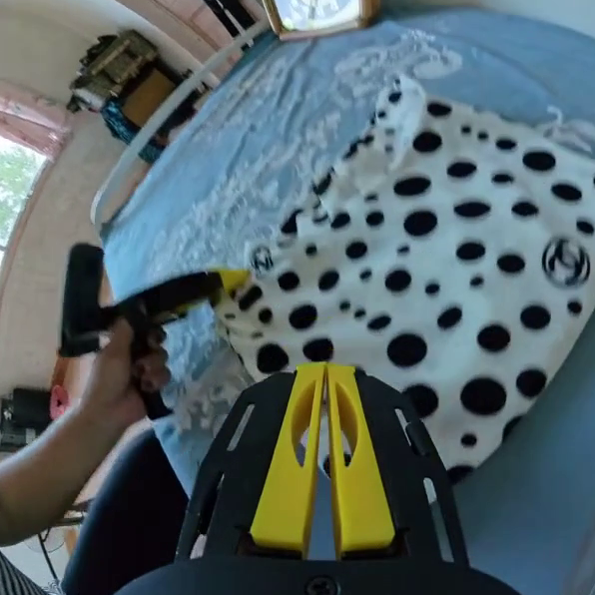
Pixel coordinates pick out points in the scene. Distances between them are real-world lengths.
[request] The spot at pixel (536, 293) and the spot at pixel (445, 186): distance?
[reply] about 0.162 m
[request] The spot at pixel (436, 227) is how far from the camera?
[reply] about 0.287 m
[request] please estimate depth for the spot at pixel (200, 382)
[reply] about 0.413 m
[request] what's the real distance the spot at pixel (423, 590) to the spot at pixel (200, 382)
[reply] about 0.430 m
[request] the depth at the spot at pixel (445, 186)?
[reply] about 0.298 m
